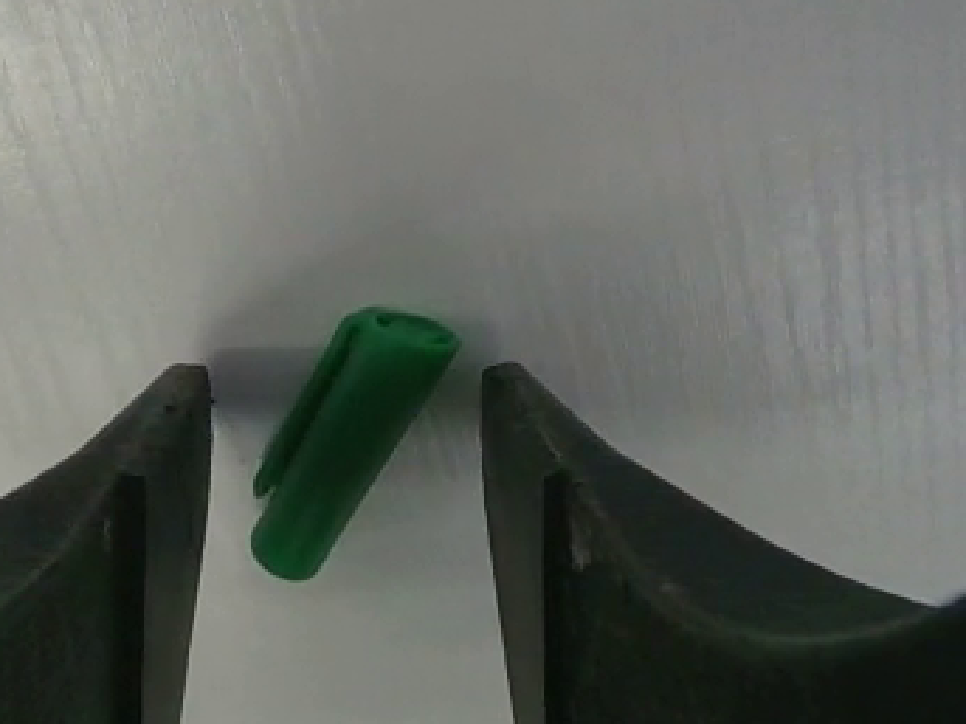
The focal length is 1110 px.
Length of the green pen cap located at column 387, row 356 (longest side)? About 4 cm
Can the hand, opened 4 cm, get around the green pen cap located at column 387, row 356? Yes
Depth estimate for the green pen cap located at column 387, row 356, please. About 14 cm
